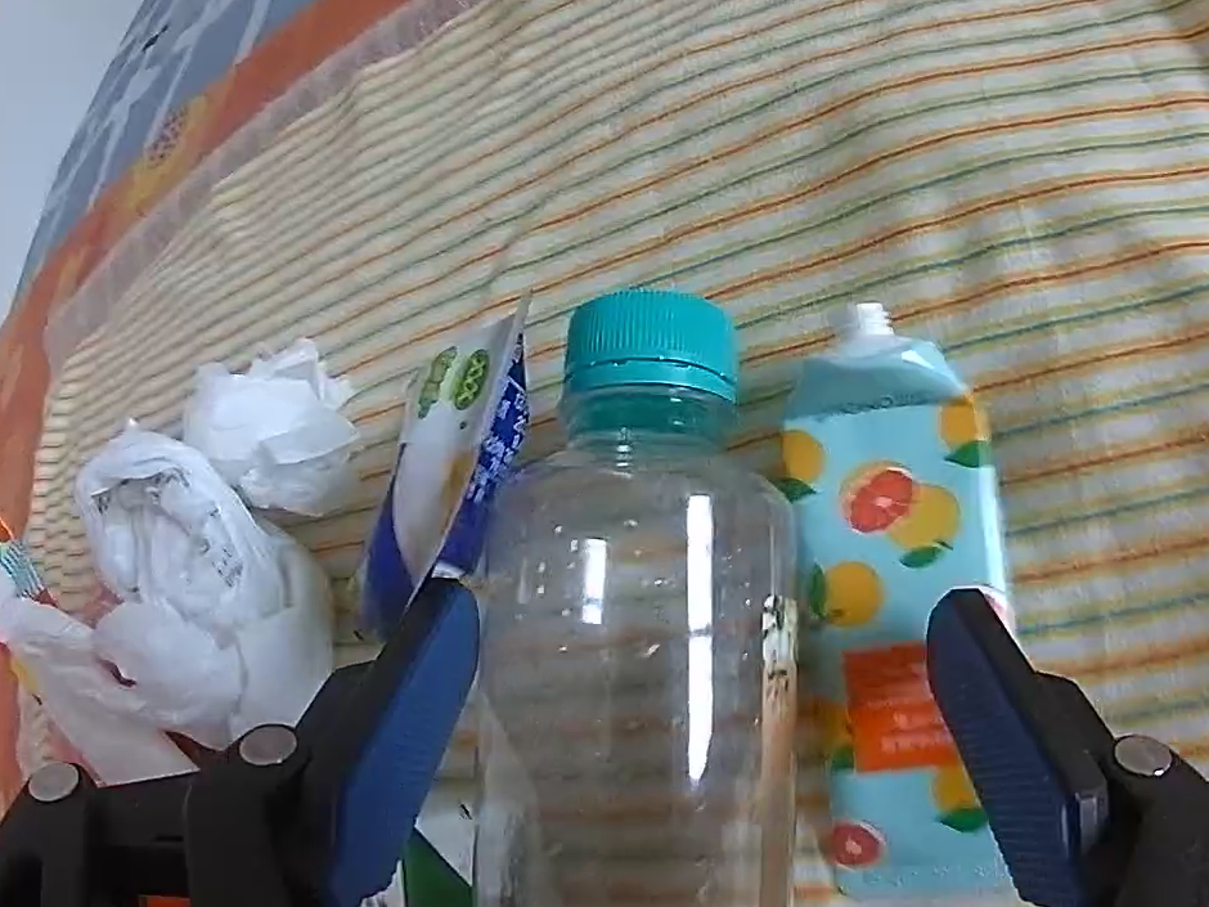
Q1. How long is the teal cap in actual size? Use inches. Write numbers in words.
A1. one inch

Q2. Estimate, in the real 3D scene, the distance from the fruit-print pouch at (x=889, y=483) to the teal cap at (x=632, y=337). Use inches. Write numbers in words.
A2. two inches

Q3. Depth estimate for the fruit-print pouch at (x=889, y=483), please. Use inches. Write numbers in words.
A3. five inches

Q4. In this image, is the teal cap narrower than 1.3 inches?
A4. yes

